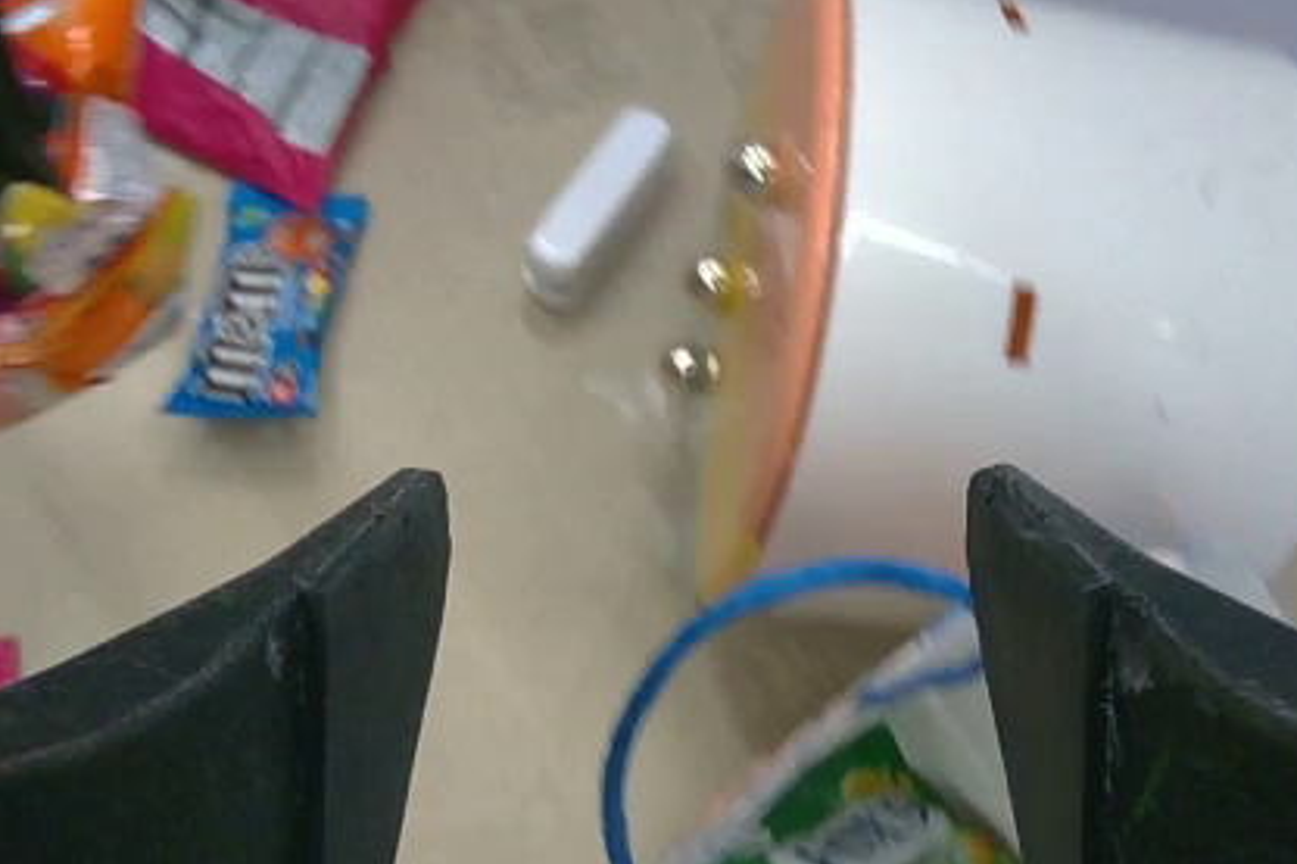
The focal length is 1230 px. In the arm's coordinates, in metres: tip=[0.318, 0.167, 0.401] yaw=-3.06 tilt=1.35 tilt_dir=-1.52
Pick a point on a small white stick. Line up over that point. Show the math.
Small white stick: at (593, 204)
Spot straight below the gripper: (557, 813)
Offset right in the picture ≈ 0.000 m
Offset up in the picture ≈ 0.267 m
Picture right, in the arm's axes = (cos(yaw), sin(yaw)) = (cos(-3.06), sin(-3.06)) = (-0.997, -0.082)
Picture up, in the arm's axes = (-sin(yaw), cos(yaw)) = (0.082, -0.997)
Move = offset right · picture right + offset up · picture up = 0.000 · (-0.997, -0.082) + 0.267 · (0.082, -0.997) = (0.022, -0.266) m
Goal = tip + move = (0.318, 0.167) + (0.022, -0.266) = (0.340, -0.099) m
Length of the move = √(0.022² + (-0.266)²) = 0.267 m
Lined up before the move (within 0.02 m)? 0.267 ≥ 0.02, so no
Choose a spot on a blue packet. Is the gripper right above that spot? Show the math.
Blue packet: at (269, 304)
Spot straight below the gripper: (557, 813)
Offset right in the picture ≈ -0.141 m
Offset up in the picture ≈ 0.210 m
Picture right, in the arm's axes = (cos(yaw), sin(yaw)) = (cos(-3.06), sin(-3.06)) = (-0.997, -0.082)
Picture up, in the arm's axes = (-sin(yaw), cos(yaw)) = (0.082, -0.997)
Move = offset right · picture right + offset up · picture up = -0.141 · (-0.997, -0.082) + 0.210 · (0.082, -0.997) = (0.158, -0.198) m
Goal = tip + move = (0.318, 0.167) + (0.158, -0.198) = (0.476, -0.031) m
Length of the move = √(0.158² + (-0.198)²) = 0.253 m
Lined up (within 0.02 m)? 0.253 ≥ 0.02, so no
